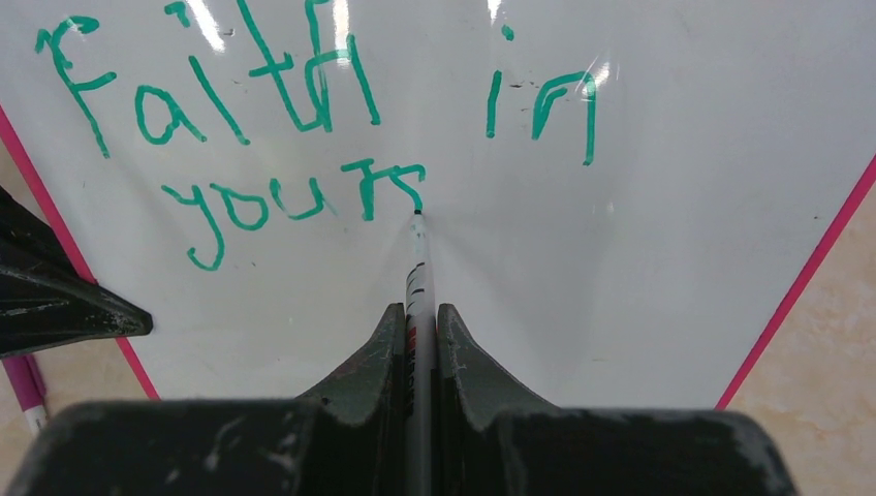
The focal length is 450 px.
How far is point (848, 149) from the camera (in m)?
0.169
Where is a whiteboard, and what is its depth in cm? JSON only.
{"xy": [625, 142], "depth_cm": 17.0}
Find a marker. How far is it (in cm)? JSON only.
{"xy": [417, 293], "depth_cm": 14.5}
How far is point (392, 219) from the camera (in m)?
0.193
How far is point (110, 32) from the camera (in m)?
0.151
